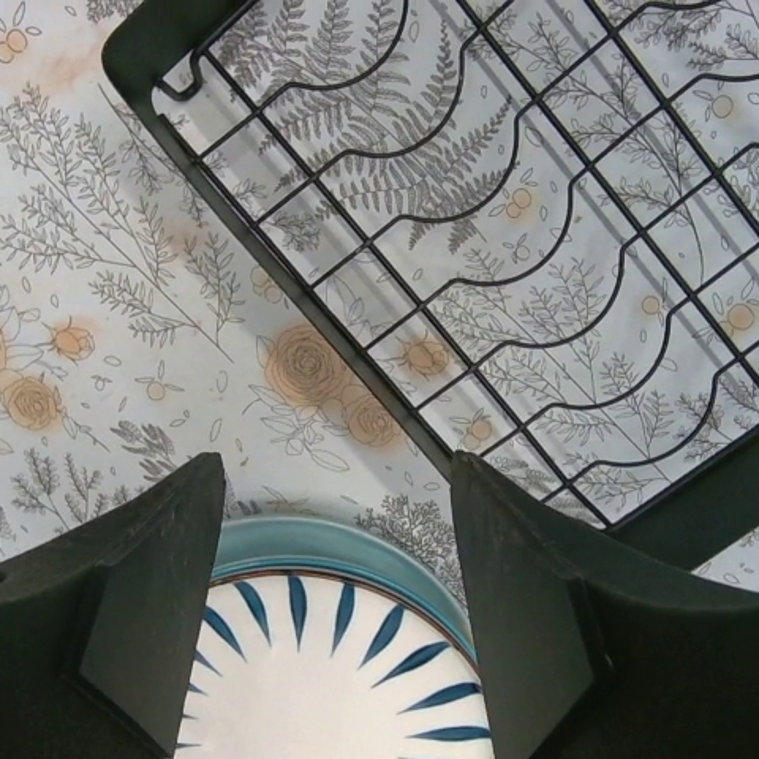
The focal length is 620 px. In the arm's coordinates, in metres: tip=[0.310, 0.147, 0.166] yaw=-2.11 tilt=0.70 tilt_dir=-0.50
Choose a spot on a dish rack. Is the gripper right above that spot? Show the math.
Dish rack: at (508, 206)
Spot straight below the gripper: (352, 372)
Gap right in the image ≈ 0.070 m
Gap up in the image ≈ 0.077 m
Image right, in the arm's axes = (cos(yaw), sin(yaw)) = (cos(-2.11), sin(-2.11)) = (-0.513, -0.858)
Image up, in the arm's axes = (-sin(yaw), cos(yaw)) = (0.858, -0.513)
Move = gap right * image right + gap up * image up = 0.070 * (-0.513, -0.858) + 0.077 * (0.858, -0.513) = (0.030, -0.100) m
Target = tip + move = (0.310, 0.147) + (0.030, -0.100) = (0.340, 0.047) m
Distance to move = sqrt(0.030^2 + (-0.100)^2) = 0.104 m
Lined up (within 0.02 m)? 0.104 >= 0.02, so no
